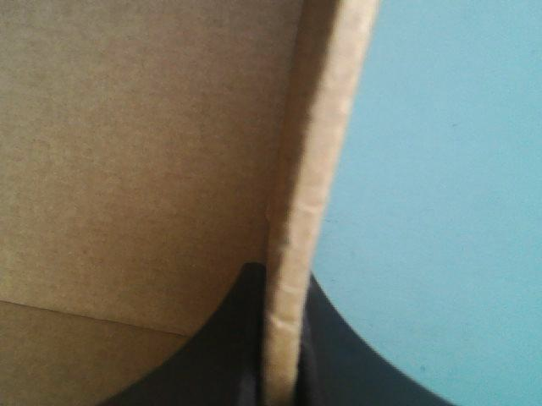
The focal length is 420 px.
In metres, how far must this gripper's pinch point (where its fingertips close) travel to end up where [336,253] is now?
0.17

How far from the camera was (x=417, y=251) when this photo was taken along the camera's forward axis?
0.29 m

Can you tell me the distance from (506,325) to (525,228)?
68 mm

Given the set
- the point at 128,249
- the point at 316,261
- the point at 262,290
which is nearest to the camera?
the point at 262,290

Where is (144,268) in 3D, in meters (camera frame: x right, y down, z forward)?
(-0.051, 0.035, 0.170)

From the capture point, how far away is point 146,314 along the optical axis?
17.4 centimetres

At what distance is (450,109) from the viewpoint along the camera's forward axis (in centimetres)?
29.7

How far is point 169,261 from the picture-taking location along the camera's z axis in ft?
0.56

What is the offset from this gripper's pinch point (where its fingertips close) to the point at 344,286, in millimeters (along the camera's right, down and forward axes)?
(49, 37, 160)

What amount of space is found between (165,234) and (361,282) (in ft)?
0.53

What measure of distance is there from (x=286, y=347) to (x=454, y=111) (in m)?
0.27

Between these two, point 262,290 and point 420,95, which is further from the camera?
point 420,95

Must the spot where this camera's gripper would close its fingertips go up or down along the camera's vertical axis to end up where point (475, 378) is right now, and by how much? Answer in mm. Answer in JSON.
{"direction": "down", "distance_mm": 100}

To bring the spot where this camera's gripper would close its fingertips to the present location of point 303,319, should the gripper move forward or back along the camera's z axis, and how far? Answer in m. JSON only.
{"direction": "back", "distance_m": 0.036}

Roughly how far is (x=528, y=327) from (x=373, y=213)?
0.439 feet

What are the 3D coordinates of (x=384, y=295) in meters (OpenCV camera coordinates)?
(0.077, 0.076, 0.284)

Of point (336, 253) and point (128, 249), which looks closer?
point (128, 249)

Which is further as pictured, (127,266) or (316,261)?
(316,261)

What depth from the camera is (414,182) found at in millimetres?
291

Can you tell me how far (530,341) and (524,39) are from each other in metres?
0.21

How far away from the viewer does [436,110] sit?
29.6cm

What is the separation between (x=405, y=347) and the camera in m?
0.28

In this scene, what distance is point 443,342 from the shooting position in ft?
0.94

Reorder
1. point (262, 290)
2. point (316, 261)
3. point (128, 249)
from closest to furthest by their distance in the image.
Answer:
point (262, 290)
point (128, 249)
point (316, 261)

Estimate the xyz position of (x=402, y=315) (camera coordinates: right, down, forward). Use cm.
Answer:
(8.9, 9.0, 28.4)

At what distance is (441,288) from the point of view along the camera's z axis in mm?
287

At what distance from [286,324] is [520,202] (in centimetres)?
28.0
